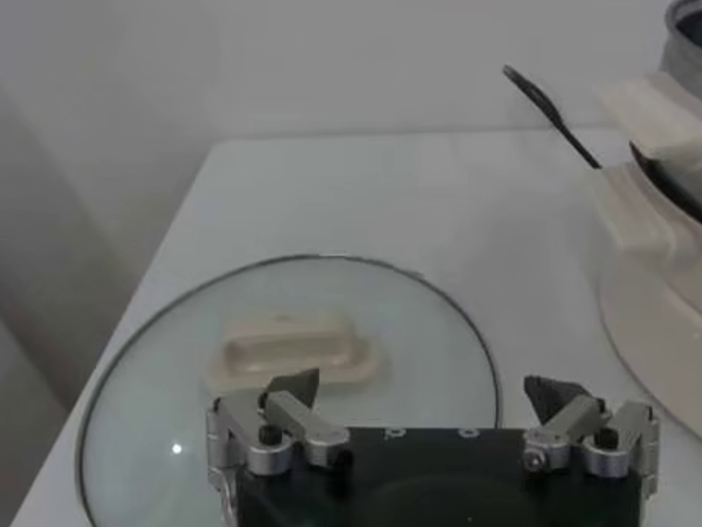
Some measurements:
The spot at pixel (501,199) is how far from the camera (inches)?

21.2 in.

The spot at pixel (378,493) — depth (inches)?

Depth: 5.2 in.

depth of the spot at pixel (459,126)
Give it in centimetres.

65.4 cm or so.

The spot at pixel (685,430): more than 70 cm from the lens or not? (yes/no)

no

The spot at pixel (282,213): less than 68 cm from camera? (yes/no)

yes

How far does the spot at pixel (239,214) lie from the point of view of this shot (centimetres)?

Somewhere near 54.3 cm.

